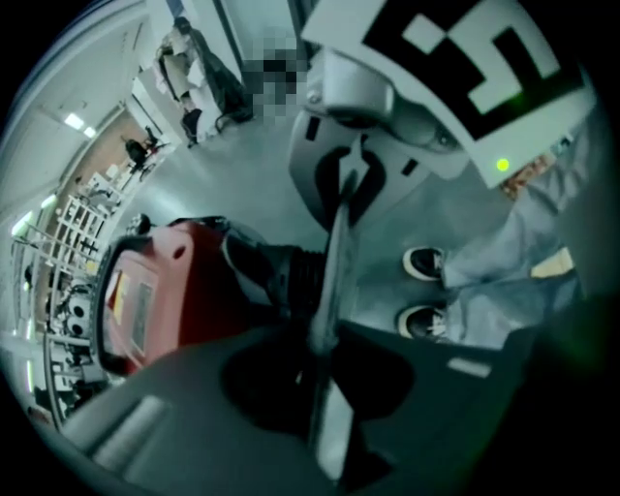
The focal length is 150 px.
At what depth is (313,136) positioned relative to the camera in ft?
0.226

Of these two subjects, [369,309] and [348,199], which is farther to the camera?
[369,309]

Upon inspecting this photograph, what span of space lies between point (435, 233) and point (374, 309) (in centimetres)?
39.0

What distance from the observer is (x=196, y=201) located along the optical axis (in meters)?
0.808

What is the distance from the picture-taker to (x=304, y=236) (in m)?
0.566

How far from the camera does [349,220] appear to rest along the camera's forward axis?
0.365 feet

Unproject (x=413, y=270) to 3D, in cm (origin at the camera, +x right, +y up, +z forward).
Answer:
(33.4, -7.4, 41.9)

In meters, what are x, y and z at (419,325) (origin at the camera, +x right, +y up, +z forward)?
(0.316, -0.224, 0.337)

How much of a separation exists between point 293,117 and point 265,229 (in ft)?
3.827

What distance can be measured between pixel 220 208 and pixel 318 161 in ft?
2.749

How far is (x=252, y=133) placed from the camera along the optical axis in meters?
1.045

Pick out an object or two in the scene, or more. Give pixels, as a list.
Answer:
- vacuum cleaner [154,291]
- dust bag [334,262]

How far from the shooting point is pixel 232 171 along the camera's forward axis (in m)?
0.845

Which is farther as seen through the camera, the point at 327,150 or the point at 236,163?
the point at 236,163

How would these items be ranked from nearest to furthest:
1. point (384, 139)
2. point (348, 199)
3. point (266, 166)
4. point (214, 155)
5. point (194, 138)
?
point (384, 139), point (348, 199), point (266, 166), point (214, 155), point (194, 138)

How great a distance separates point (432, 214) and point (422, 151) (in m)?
0.645

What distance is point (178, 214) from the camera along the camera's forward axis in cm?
79.7

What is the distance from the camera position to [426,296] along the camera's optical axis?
0.405m
